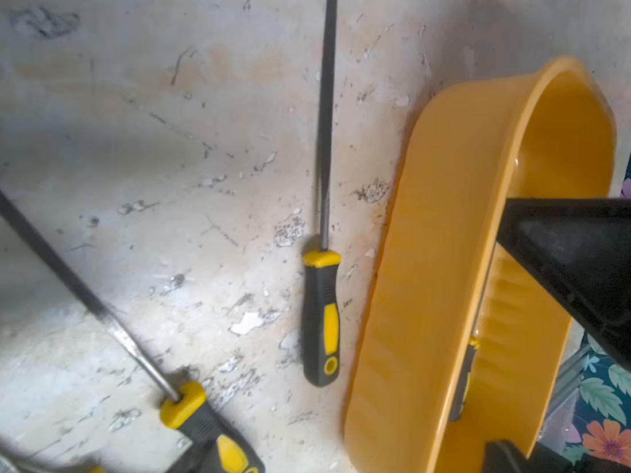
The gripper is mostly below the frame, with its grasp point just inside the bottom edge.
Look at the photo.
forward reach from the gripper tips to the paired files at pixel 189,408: 38 mm
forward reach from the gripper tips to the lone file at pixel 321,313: 80 mm
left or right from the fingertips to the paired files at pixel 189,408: Left
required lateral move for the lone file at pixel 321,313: Left
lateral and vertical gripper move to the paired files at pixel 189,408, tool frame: 62 mm to the left, 27 mm down
